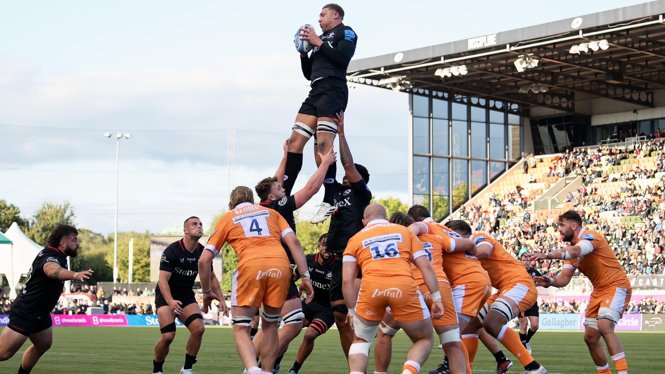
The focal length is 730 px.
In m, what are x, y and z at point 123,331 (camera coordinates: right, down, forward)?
(-8.09, 5.59, 28.41)

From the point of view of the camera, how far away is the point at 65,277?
26.6 feet

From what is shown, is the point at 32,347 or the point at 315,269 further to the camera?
the point at 315,269

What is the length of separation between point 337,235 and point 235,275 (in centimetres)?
177

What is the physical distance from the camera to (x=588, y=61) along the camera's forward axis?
36.8 metres

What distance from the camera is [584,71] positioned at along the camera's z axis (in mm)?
39125

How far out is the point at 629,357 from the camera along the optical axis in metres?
13.4

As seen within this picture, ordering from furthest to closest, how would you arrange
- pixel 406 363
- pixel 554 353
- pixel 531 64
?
1. pixel 531 64
2. pixel 554 353
3. pixel 406 363

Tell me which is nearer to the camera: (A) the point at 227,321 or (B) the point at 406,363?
(B) the point at 406,363

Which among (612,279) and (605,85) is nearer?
(612,279)

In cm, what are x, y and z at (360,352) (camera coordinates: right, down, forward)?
(27, 158, 700)

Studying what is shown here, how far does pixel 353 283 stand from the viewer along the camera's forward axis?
716 centimetres

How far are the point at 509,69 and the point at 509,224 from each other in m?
8.13

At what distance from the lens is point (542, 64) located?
37219 mm

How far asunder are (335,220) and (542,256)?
104 inches

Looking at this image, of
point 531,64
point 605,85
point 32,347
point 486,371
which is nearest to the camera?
point 32,347

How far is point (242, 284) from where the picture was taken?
7359mm

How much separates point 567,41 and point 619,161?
33.9ft

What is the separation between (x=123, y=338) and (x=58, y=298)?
575 inches

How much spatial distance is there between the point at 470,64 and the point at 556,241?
32.2 ft

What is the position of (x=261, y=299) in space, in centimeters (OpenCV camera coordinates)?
(-72, 114, 745)

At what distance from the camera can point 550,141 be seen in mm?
45219

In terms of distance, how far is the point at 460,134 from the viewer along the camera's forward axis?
4356 cm
